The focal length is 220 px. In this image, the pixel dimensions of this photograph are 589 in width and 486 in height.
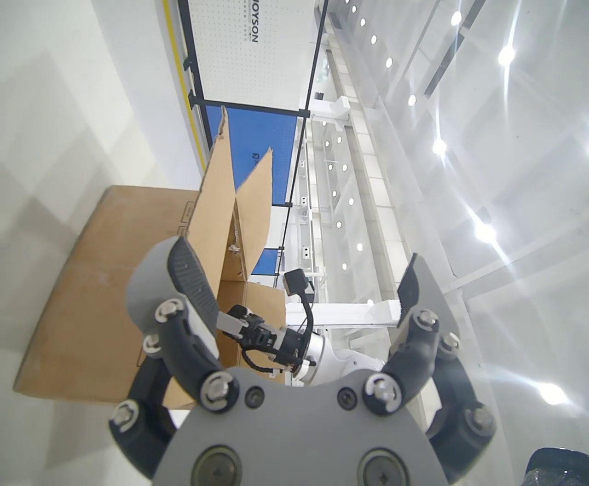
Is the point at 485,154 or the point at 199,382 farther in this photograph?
the point at 485,154

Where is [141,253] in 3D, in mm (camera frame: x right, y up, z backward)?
(-176, -12, -236)

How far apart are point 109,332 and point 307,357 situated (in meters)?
0.245

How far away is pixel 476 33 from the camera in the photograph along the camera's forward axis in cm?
349.9

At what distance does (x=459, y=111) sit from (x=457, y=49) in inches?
49.48

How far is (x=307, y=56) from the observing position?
1.800 m

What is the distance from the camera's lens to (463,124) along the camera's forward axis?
4.006 m

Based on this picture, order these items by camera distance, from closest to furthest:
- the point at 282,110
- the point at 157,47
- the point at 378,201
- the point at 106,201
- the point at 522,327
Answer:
the point at 106,201 < the point at 157,47 < the point at 282,110 < the point at 522,327 < the point at 378,201

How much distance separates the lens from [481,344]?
3.713 metres

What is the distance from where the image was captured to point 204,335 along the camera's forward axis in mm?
80

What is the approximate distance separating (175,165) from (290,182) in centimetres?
140.3

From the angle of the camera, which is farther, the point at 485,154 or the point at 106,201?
the point at 485,154

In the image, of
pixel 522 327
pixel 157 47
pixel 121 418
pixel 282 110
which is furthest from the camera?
pixel 522 327

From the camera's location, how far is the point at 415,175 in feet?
16.875

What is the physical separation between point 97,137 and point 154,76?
177.4 cm

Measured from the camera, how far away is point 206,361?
2.62 inches

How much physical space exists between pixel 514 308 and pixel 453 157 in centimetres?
293.0

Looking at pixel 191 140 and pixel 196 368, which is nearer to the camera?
pixel 196 368

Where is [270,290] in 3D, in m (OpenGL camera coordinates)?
(-0.079, -0.127, -0.582)

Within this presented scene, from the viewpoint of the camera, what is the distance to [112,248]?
0.765 feet

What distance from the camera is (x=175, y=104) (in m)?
1.804

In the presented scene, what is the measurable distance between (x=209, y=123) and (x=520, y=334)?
17.036 ft

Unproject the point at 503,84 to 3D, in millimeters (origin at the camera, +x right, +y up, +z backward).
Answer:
(3278, 2568, -3206)
